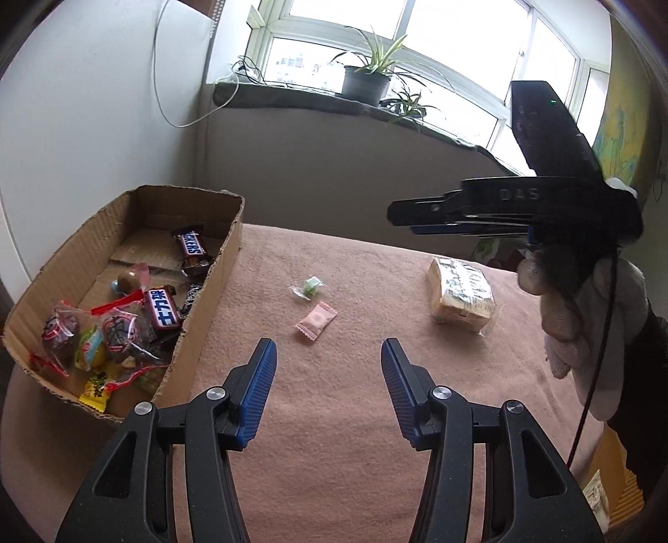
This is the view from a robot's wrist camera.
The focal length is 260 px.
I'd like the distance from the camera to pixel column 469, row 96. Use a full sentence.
Pixel column 469, row 96 has a depth from the camera of 115.4 centimetres.

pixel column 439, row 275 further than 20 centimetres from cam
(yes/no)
Yes.

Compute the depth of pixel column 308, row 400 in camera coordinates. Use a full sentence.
Relative to the camera, pixel column 308, row 400 sits at a depth of 18.7 centimetres.

